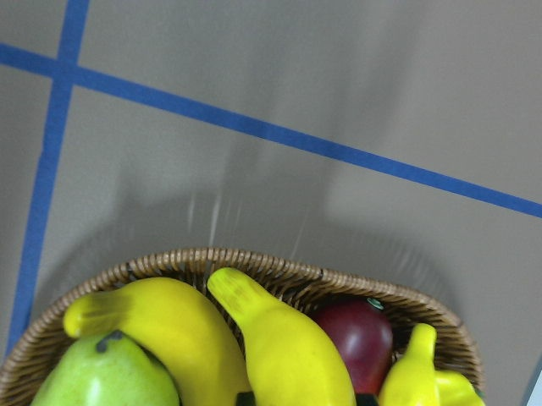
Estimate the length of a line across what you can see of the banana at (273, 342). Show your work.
Real size ~ 3.0 cm
Edge pixels: (246, 354), (316, 324)
Size in pixels = sqrt((316 - 246)**2 + (354 - 324)**2) = 76 px
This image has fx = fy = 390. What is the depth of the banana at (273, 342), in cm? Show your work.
Distance from the camera = focal length * real size / size in pixels = 390 * 3.0 / 76 = 15.4 cm
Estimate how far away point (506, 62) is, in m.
0.272
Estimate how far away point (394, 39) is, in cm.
25.1
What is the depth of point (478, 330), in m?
0.323
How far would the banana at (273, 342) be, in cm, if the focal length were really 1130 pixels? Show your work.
Distance from the camera = focal length * real size / size in pixels = 1130 * 3.0 / 76 = 44.6 cm
